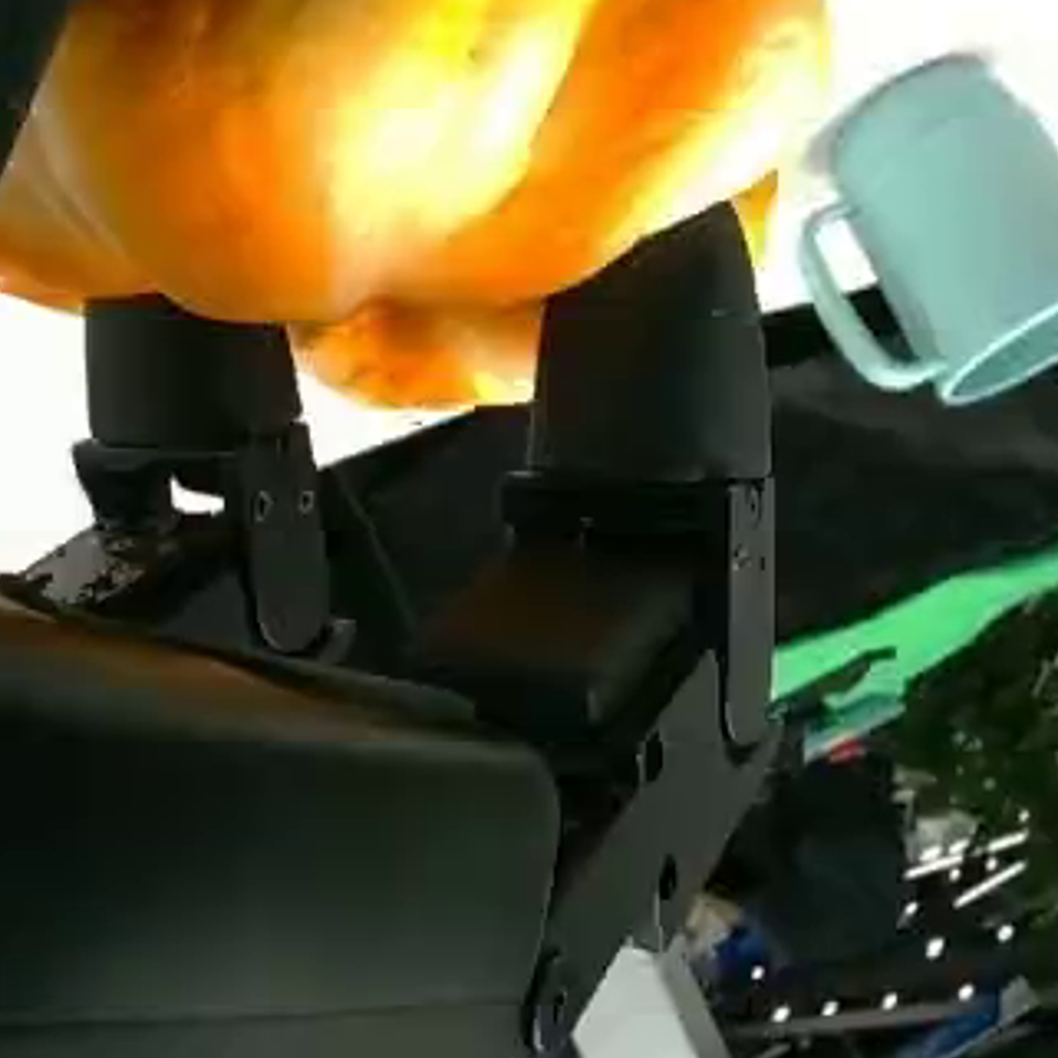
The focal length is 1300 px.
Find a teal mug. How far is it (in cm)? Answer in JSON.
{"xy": [1010, 268], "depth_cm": 40.2}
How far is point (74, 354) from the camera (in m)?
0.341
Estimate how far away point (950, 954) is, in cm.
520.4
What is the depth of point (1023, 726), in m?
3.675
